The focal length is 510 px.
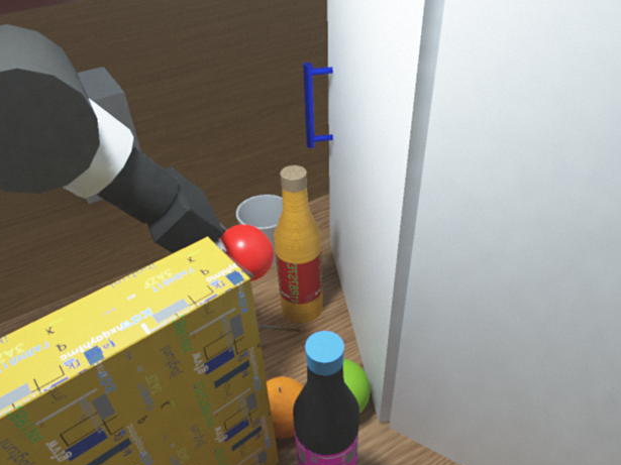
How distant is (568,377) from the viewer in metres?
0.393

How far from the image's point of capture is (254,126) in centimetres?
250.3

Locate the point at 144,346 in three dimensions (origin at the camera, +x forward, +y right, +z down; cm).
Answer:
(32.1, -10.5, 7.2)

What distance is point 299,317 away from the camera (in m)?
0.699

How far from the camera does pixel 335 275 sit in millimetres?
776

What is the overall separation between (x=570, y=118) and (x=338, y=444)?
31.4 cm

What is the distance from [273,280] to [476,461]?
37.5 centimetres

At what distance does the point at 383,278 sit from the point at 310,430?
0.149 m

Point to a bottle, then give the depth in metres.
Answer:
(298, 250), 0.619 metres

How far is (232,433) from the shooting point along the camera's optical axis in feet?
1.450

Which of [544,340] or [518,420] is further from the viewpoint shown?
[518,420]

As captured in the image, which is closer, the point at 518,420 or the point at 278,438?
the point at 518,420

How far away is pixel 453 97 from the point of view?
314 mm

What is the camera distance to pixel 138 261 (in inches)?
69.94

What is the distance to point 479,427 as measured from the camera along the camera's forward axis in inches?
19.36

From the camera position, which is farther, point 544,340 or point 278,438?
point 278,438

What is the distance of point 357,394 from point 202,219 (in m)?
0.269

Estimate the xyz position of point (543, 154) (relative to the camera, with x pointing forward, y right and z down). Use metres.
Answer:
(0.304, 0.140, -0.047)
